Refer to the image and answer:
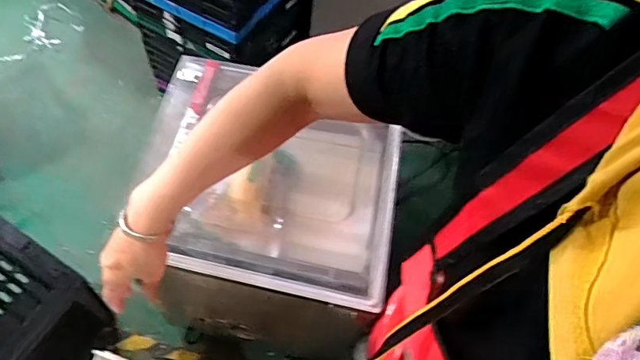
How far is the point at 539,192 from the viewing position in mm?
235

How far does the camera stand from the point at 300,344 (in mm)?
1235

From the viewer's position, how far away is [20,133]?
1.444 metres

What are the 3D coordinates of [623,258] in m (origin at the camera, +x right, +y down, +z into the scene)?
(0.107, 0.029, 0.185)

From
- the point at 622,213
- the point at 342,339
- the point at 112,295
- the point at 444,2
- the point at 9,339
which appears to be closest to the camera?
the point at 622,213

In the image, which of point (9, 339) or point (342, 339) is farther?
point (342, 339)

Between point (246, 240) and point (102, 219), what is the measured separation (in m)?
0.864

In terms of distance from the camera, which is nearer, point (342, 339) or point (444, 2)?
point (444, 2)

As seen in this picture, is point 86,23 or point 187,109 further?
point 86,23

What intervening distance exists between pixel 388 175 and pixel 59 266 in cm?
61.5

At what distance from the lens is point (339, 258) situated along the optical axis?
31.70 inches

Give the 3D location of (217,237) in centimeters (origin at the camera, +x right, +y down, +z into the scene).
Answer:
(-17.8, 10.0, 78.0)

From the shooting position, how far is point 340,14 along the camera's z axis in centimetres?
139.6

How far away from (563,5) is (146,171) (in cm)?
81.8

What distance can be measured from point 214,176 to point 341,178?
50.8 centimetres

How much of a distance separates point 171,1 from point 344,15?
1.671ft

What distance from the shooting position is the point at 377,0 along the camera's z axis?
1311 millimetres

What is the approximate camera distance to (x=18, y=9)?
1.715m

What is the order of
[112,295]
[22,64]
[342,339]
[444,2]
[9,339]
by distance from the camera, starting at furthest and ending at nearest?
[22,64]
[342,339]
[9,339]
[112,295]
[444,2]

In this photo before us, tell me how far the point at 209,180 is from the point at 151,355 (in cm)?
100.2

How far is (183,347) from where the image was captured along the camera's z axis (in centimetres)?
123.2

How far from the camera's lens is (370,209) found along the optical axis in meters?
0.856

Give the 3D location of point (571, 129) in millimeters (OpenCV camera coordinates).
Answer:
(105, -21, 217)
